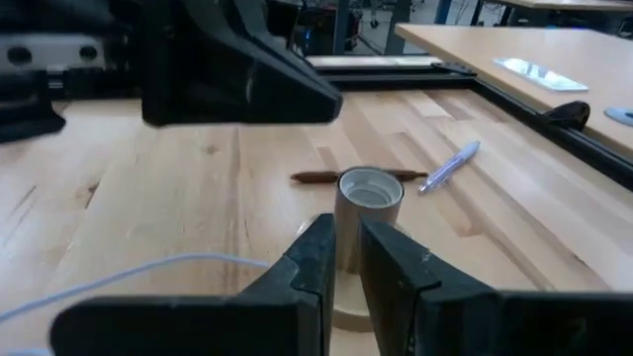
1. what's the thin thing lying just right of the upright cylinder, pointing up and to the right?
it looks like a pen with a light purplish barrel.
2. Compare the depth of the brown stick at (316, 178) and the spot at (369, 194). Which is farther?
The brown stick.
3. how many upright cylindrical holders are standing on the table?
there is one upright cylindrical holder.
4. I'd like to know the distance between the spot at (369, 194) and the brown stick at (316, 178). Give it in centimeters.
13.1 centimetres.
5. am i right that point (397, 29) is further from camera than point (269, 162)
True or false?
True.
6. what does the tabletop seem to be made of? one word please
wood
